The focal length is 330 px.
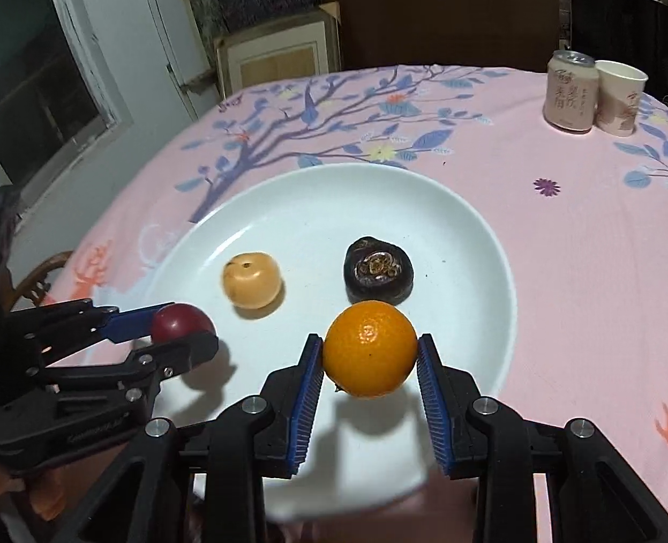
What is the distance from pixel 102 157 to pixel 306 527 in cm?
143.0

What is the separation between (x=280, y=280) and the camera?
0.22 metres

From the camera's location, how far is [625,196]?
0.21 m

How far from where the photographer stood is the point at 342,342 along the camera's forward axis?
0.357 feet

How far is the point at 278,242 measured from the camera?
268 millimetres

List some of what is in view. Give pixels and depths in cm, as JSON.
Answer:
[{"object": "can", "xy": [570, 91], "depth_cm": 25.0}]

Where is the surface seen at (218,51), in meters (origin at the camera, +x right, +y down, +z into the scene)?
(-0.585, -1.031, 1.253)

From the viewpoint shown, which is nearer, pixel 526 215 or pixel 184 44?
pixel 526 215

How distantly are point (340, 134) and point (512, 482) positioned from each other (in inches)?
15.56

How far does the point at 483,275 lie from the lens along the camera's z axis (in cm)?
18.1

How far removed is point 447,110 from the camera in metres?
0.36

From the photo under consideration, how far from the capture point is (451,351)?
173 mm

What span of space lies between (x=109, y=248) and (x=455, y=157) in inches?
16.75

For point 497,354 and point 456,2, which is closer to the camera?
point 497,354

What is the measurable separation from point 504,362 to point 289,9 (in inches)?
62.36

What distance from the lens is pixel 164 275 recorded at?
245mm

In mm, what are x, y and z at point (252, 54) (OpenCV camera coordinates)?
(-394, -953, 1207)

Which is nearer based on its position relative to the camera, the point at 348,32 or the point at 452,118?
the point at 452,118
